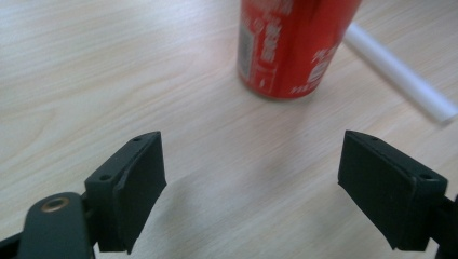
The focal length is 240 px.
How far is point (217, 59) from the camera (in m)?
0.169
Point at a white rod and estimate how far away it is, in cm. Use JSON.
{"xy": [443, 110], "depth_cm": 14.7}
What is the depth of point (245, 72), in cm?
14.4
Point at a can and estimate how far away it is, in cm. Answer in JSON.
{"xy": [292, 33], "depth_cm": 11.0}
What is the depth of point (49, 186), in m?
0.121
